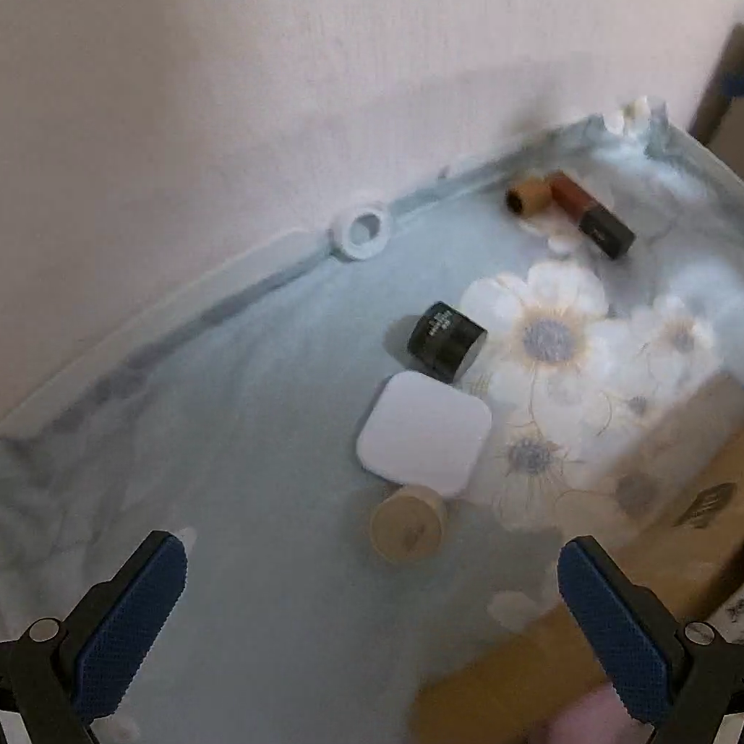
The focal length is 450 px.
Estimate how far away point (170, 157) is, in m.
0.161
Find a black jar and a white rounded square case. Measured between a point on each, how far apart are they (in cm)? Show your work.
Black jar: at (444, 339), depth ≈ 22.9 cm
White rounded square case: at (424, 435), depth ≈ 23.8 cm
Difference in the image plane ≈ 5.2 cm
Depth difference = 23.8 - 22.9 = 0.9 cm
Total distance = sqrt(difference in the image plane^2 + depth difference^2) = sqrt(5.2^2 + 0.9^2) = 5.3 cm
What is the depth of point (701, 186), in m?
0.299
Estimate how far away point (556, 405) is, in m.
0.243
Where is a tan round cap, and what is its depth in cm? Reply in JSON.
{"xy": [407, 525], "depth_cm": 20.2}
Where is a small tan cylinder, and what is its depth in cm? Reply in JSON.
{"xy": [526, 195], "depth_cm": 28.6}
